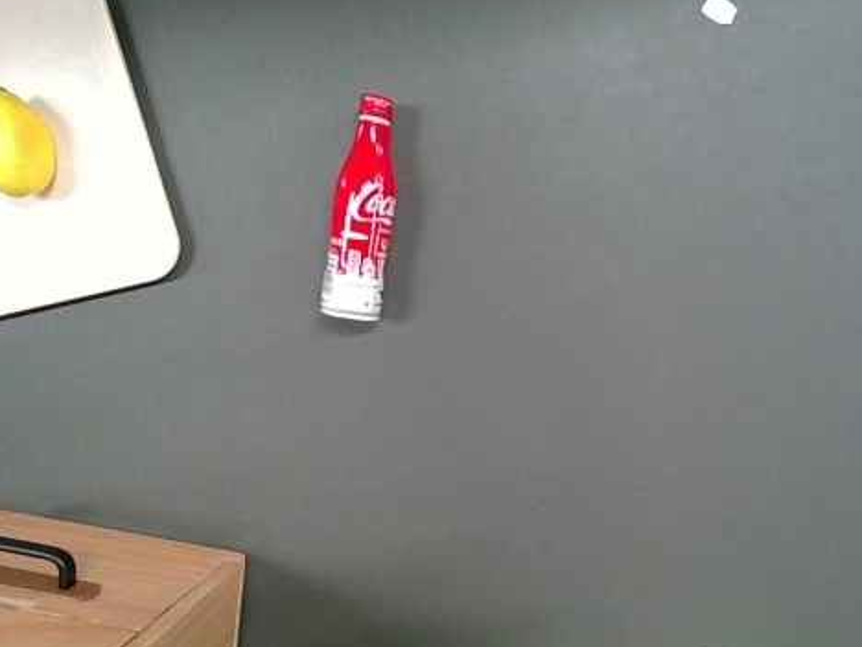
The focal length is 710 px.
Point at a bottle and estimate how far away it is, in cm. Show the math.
Location: (365, 187)
Edge pixels: (349, 317), (378, 94)
Span in pixels = sqrt((378 - 349)**2 + (317 - 94)**2) = 225 px
True span ~ 18.7 cm
Distance = focal length * true span / span in pixels = 710 * 18.7 / 225 = 59.0 cm
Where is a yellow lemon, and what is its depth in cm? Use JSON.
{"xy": [13, 146], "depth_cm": 57.6}
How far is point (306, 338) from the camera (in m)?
0.654
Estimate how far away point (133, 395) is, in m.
0.665
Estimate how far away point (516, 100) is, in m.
0.613
